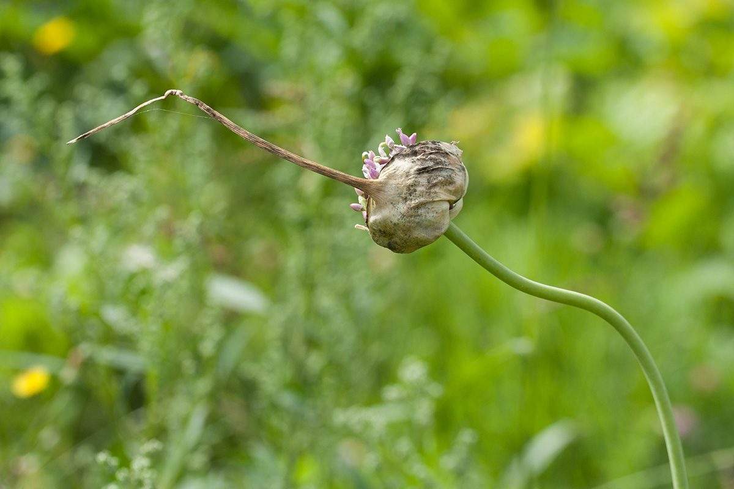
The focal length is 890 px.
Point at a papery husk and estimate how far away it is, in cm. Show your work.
Pixel: (417, 197)
Opposite edges: (381, 245), (454, 145)
Size in pixels = √((454 - 381)² + (245 - 145)²) = 124 px
True size ≈ 3.1 cm
Distance from the camera = focal length · true size / size in pixels = 890 · 3.1 / 124 = 22.2 cm
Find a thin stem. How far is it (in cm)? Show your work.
Pixel: (255, 140)
Opposite edges: (85, 132), (378, 184)
Size in pixels = √((378 - 85)² + (184 - 132)²) = 298 px
True size ≈ 6.7 cm
Distance from the camera = focal length · true size / size in pixels = 890 · 6.7 / 298 = 20.0 cm
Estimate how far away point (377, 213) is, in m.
0.221
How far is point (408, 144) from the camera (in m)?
0.235
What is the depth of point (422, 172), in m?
0.224
